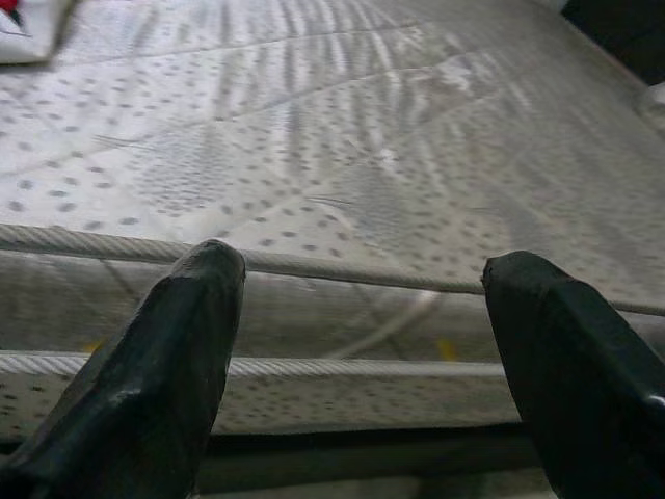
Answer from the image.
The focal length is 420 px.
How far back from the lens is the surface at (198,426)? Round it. 0.07 meters
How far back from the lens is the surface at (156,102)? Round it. 0.33 meters
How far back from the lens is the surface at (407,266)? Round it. 0.31 meters
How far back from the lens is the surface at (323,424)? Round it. 0.39 meters
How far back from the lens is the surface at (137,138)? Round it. 0.30 meters
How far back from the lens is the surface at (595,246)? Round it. 0.44 meters
